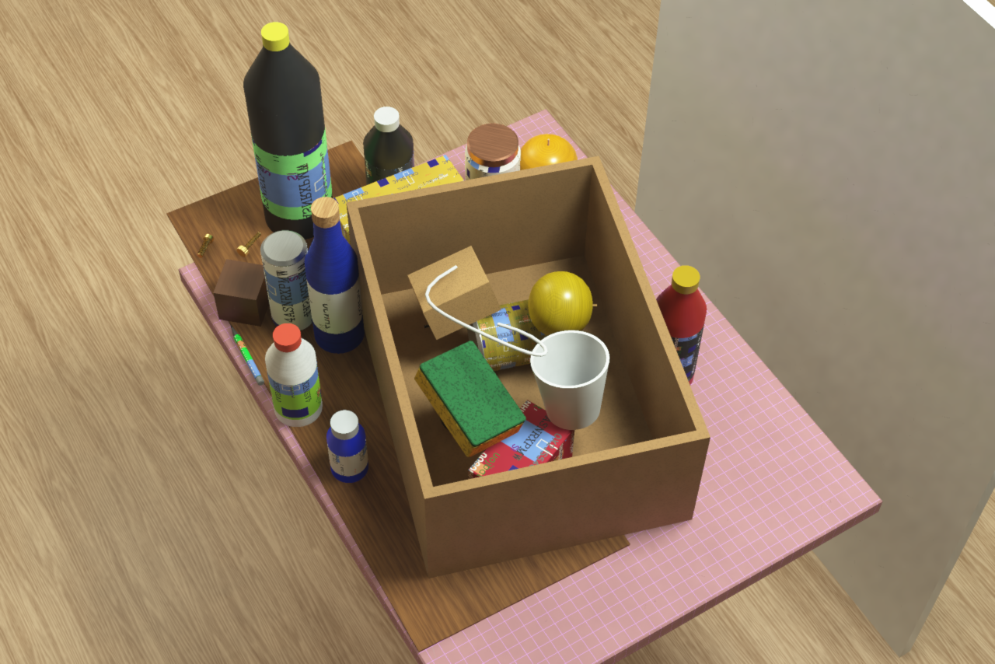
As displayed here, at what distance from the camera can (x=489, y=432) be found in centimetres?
168.8

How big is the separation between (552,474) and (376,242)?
0.406 m

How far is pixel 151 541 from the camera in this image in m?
2.414

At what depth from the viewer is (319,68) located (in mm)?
3021

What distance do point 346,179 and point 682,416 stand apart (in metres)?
0.617

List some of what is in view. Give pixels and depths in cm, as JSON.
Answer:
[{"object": "cup", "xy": [571, 368], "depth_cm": 174.8}, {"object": "bottle", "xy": [333, 282], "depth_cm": 177.5}]

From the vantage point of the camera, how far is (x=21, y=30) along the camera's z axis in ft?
10.076

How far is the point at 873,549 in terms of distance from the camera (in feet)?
7.364

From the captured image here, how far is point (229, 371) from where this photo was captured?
260.3 cm

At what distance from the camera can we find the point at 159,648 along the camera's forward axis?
2.310m

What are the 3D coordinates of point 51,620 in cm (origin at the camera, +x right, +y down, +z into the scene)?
(-65.7, 42.6, 233.4)

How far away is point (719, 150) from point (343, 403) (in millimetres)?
658

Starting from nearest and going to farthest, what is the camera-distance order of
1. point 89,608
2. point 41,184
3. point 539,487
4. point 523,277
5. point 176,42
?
point 539,487 < point 523,277 < point 89,608 < point 41,184 < point 176,42

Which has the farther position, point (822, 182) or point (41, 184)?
point (41, 184)

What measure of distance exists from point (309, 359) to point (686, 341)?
42.0 cm

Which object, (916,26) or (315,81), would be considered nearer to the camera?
(916,26)

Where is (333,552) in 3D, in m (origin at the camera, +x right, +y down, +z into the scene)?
(-0.249, 0.335, 2.407)

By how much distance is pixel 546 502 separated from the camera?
1642 millimetres
